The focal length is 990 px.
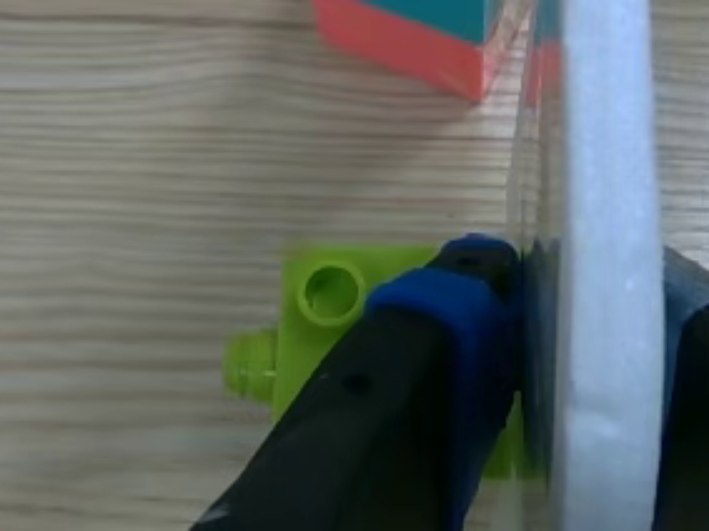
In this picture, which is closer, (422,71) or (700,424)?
(700,424)

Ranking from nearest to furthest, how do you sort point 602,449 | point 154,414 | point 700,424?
point 602,449, point 700,424, point 154,414

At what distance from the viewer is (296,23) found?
0.19 m

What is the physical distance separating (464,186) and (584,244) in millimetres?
75

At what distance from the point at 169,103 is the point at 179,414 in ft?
0.19

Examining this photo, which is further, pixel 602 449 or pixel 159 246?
pixel 159 246

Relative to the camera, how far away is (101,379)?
0.569ft

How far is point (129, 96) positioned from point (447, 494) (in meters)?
0.10

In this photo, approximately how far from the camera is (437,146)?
0.18 meters

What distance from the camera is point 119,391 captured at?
172mm

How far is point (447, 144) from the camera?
0.18 m

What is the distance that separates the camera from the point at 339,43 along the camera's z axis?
18.4cm

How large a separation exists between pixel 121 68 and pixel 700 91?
10.9cm

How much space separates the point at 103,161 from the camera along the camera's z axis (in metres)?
0.19

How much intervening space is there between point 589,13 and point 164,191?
0.10 meters

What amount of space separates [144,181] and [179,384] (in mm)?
38

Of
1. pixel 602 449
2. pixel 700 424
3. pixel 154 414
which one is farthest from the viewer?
pixel 154 414

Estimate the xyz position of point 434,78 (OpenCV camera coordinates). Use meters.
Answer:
(0.015, -0.034, 0.178)

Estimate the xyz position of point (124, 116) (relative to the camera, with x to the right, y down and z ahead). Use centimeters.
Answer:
(-4.2, -2.8, 18.8)

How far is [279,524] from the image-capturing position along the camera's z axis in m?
0.09

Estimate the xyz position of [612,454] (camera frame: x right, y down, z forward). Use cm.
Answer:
(2.6, 1.9, 9.8)

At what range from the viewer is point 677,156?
0.17 metres

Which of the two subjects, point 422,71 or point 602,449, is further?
point 422,71
